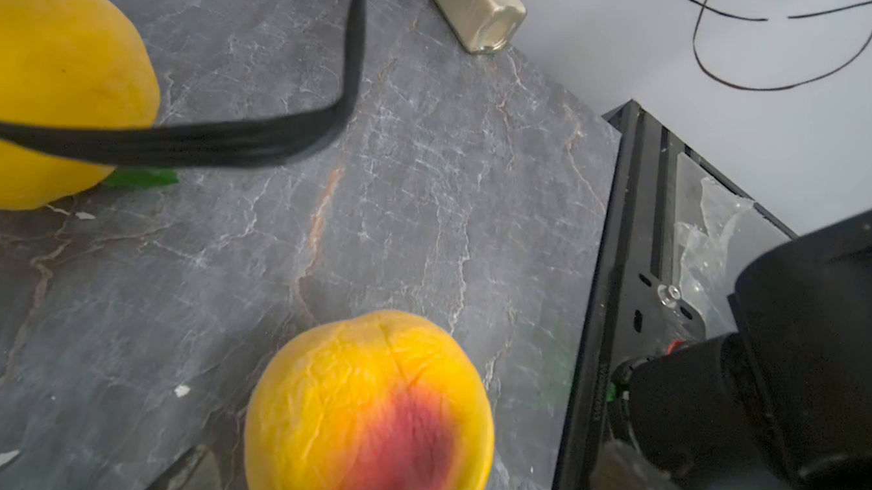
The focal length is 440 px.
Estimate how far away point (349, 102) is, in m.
0.07
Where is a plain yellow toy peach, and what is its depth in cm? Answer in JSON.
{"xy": [367, 429], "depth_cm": 11.2}
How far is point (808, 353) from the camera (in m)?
0.14
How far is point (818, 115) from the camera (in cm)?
37.8
